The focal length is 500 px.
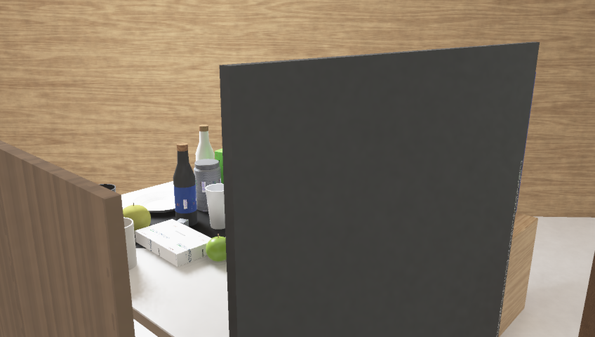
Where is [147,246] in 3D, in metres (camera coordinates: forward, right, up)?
(1.257, -0.377, -0.197)

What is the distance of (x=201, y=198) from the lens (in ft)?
4.88

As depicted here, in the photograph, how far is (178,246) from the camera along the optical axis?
3.936ft

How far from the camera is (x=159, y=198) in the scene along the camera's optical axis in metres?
1.60

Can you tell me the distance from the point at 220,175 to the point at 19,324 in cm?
71.8

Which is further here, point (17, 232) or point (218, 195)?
point (218, 195)

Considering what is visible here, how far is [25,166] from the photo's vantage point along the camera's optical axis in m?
0.70

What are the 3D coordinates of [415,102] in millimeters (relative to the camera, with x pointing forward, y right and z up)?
(1017, 239, 135)

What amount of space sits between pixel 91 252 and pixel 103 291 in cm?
5.0

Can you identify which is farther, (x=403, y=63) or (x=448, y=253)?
(x=448, y=253)

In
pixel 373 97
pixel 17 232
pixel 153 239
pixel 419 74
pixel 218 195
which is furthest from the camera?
pixel 218 195

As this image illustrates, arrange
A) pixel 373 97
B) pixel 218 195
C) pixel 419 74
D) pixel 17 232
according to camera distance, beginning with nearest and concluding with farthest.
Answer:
pixel 17 232 → pixel 373 97 → pixel 419 74 → pixel 218 195

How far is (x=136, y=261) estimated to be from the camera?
118.4 cm

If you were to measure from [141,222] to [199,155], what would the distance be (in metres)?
0.36

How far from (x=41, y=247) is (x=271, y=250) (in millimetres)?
335

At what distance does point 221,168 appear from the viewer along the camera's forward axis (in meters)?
1.54

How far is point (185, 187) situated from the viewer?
136.7cm

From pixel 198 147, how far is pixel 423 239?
0.79m

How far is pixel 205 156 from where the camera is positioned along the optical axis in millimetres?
1610

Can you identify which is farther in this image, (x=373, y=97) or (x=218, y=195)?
(x=218, y=195)

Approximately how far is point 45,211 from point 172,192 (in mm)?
937

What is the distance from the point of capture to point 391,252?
3.503ft

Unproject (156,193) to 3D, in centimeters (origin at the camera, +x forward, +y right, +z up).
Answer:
(161.1, -45.6, -8.0)
